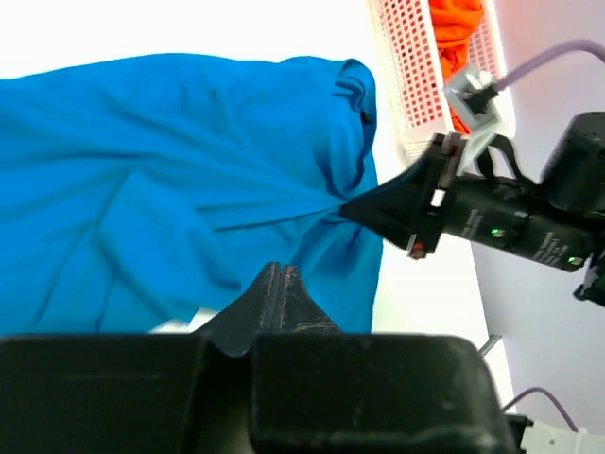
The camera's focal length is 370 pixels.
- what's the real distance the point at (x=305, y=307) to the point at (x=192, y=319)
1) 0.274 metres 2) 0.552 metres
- 1)
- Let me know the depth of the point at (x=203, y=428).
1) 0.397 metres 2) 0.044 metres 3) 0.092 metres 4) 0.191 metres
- 2)
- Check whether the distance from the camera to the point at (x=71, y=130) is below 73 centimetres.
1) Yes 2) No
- 1)
